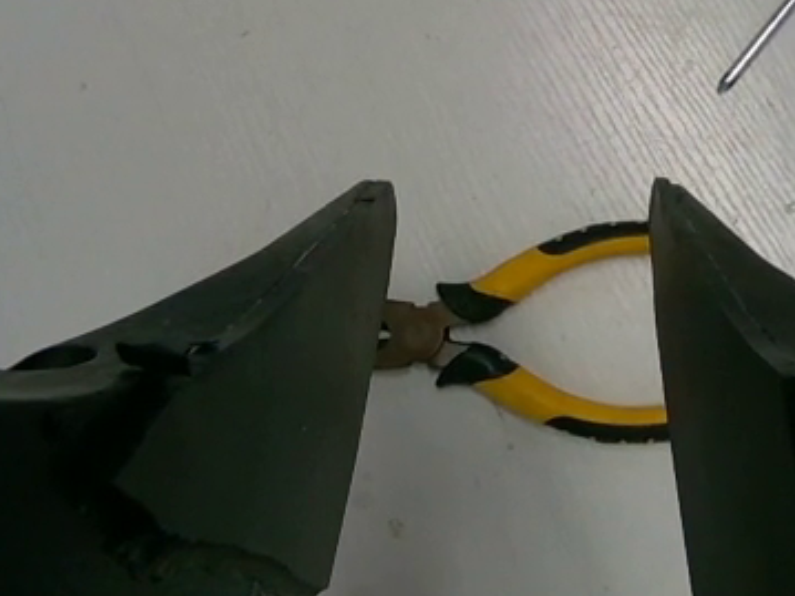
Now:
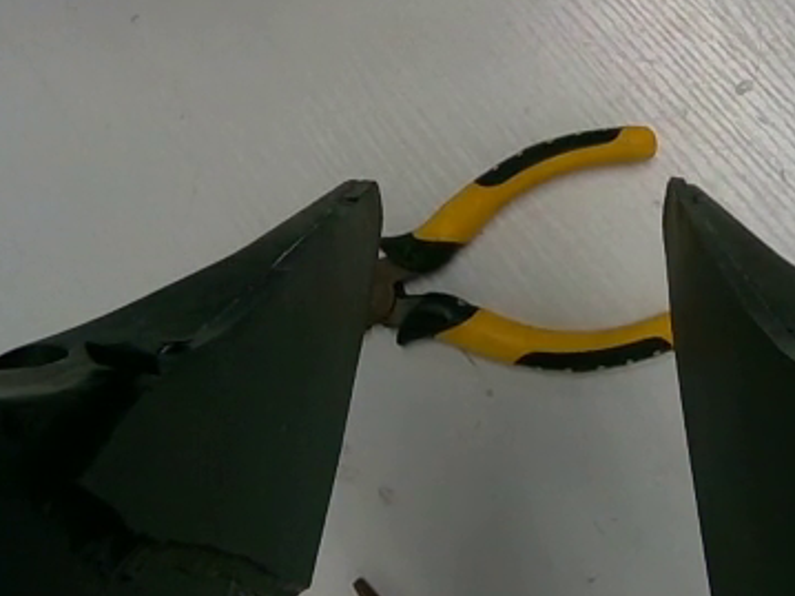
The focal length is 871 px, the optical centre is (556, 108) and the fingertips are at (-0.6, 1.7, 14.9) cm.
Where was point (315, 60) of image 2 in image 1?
[405, 106]
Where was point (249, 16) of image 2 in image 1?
[352, 53]
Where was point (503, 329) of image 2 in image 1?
[538, 389]
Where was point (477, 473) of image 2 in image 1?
[486, 520]
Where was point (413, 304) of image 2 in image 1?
[458, 351]
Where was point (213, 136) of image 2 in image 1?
[296, 156]
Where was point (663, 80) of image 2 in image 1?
[720, 187]
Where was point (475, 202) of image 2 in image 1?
[531, 266]
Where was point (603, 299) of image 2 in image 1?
[632, 378]
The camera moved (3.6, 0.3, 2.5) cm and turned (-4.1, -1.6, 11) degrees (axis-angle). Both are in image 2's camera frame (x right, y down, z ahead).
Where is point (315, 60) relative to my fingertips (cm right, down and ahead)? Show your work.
Same point in image 1: (405, 106)
Lens distortion: small
With the camera's turn undone = (405, 106) rotated by (4.1, 1.6, -11) degrees = (426, 71)
Disparity in x = 426 - 315 = 111 px
Pixels from centre = 426 - 556 = -130 px
Depth = (focal length × move right - pixels from centre × move ahead) / disparity = (871 × 3.6 - (-130) × 2.5) / 111 = (3135.6 - (-325)) / 111 = 3460.6 / 111 = 31.2 cm
Right of the camera = (x - centre x) × depth / focal length = (315 - 556) × 31.2 / 871 = -8.6 cm
Down from the camera = (y - centre y) × depth / focal length = (60 - 108) × 31.2 / 871 = -1.7 cm
From the fingertips = (right, down, depth) - fingertips = (-8.6, -1.7, 31.2) - (-0.6, 1.7, 14.9) = (-8.0, -3.4, 16.3) cm
Would the fingertips close on that exact spot? no
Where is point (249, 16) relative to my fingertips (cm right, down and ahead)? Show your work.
Same point in image 1: (352, 53)
Lens distortion: small
With the camera's turn undone = (352, 53) rotated by (4.1, 1.6, -11) degrees = (364, 29)
Disparity in x = 364 - 249 = 115 px
Pixels from centre = 364 - 556 = -192 px
Depth = (focal length × move right - pixels from centre × move ahead) / disparity = (871 × 3.6 - (-192) × 2.5) / 115 = (3135.6 - (-480)) / 115 = 3615.6 / 115 = 31.4 cm
Right of the camera = (x - centre x) × depth / focal length = (249 - 556) × 31.4 / 871 = -11.1 cm
Down from the camera = (y - centre y) × depth / focal length = (16 - 108) × 31.4 / 871 = -3.3 cm
From the fingertips = (right, down, depth) - fingertips = (-11.1, -3.3, 31.4) - (-0.6, 1.7, 14.9) = (-10.5, -5.0, 16.5) cm
Would the fingertips close on that exact spot? no
